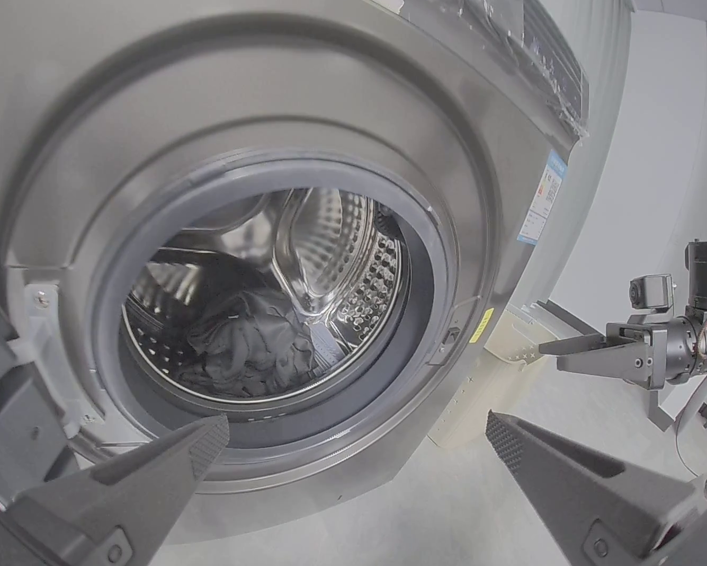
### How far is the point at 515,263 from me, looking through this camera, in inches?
About 12.4 inches from the camera.

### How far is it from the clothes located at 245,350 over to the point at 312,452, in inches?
Looks like 6.5 inches.

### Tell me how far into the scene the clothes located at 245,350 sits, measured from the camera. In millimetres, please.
The camera is 361 millimetres from the clothes located at 245,350.

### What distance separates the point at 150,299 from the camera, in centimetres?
The point at 150,299 sits about 40.1 centimetres away.

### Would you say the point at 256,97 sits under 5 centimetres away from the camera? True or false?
false

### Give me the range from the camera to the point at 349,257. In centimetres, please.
I'd say 56.3 centimetres.

